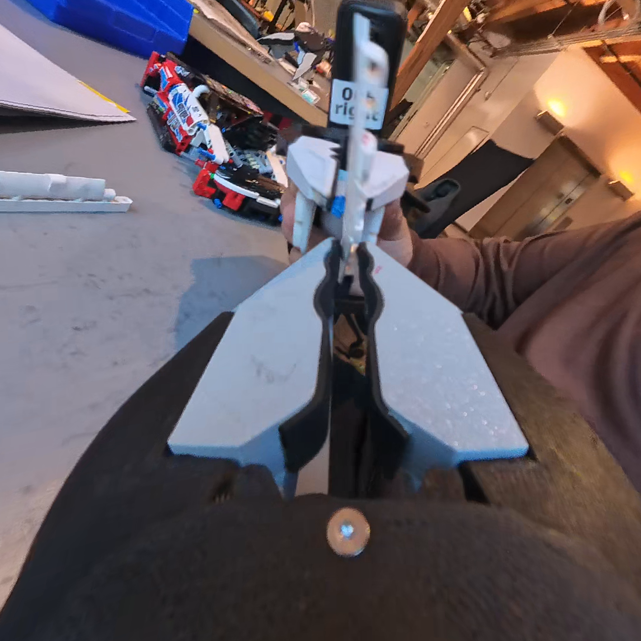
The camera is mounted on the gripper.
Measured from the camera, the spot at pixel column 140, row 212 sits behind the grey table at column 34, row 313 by 98 millimeters.
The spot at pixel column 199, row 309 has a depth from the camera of 241 millimeters.
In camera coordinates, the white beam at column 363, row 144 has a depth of 121 millimeters.
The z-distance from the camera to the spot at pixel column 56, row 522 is 62 millimeters.
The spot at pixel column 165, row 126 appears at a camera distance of 390 millimeters.
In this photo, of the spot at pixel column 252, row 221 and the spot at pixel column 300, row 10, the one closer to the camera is the spot at pixel column 252, row 221.
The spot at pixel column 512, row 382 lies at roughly 75 millimeters from the camera.
